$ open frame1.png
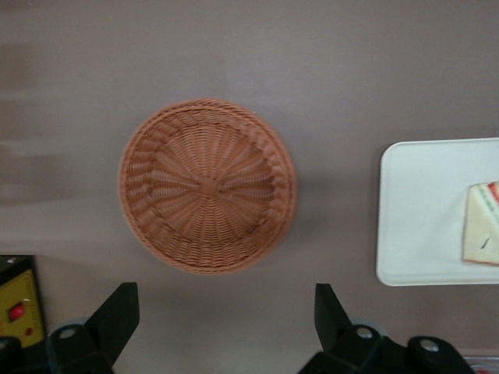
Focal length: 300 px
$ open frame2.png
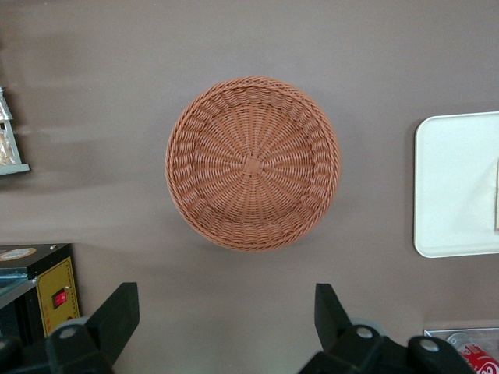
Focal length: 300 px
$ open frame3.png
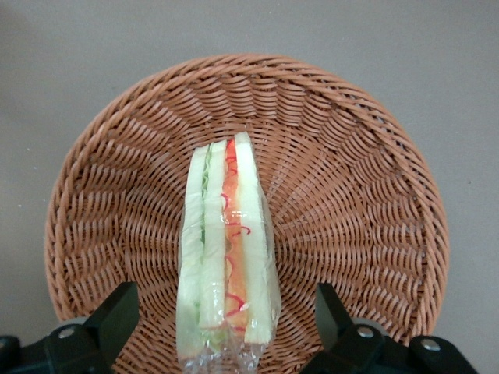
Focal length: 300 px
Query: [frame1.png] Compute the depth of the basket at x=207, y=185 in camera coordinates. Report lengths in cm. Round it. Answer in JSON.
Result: {"answer_cm": 53}
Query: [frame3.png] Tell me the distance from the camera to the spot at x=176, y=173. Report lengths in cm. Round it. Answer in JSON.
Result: {"answer_cm": 26}
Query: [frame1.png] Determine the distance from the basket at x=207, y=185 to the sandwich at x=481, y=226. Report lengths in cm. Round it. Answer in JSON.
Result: {"answer_cm": 49}
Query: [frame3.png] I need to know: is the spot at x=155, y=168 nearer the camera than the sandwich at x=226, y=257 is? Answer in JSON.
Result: {"answer": false}
